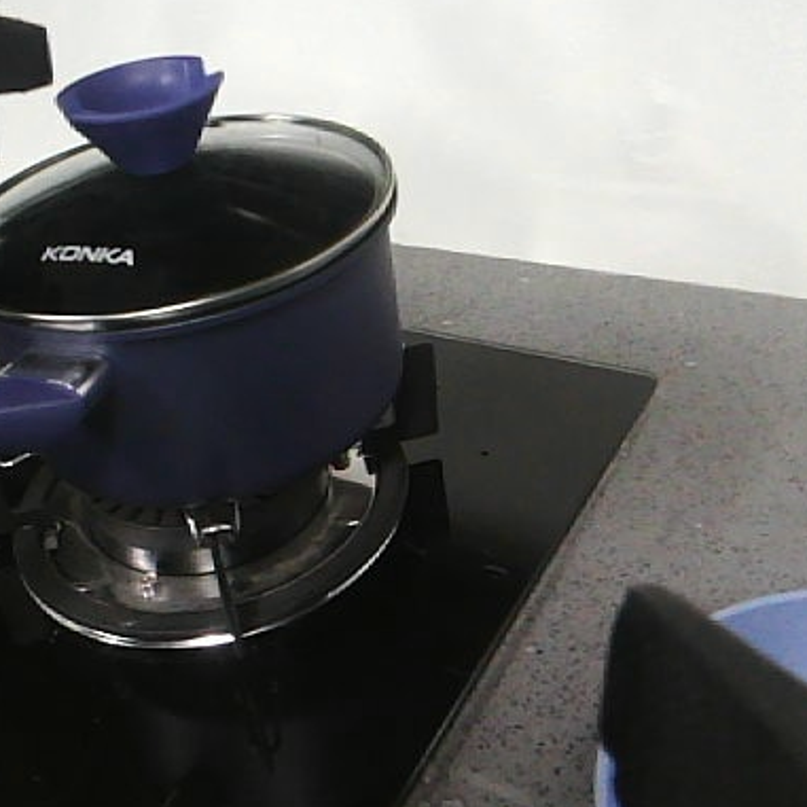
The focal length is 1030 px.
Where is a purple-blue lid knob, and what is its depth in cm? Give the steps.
Pixel: (140, 109)
Edges: (82, 133), (212, 101)
Size in pixels = √((212 − 82)² + (133 − 101)²) = 134 px
True size ≈ 4.8 cm
Distance from the camera = focal length × true size / size in pixels = 1030 × 4.8 / 134 = 36.9 cm
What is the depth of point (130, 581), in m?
0.428
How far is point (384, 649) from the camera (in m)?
0.391
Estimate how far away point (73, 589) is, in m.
0.434
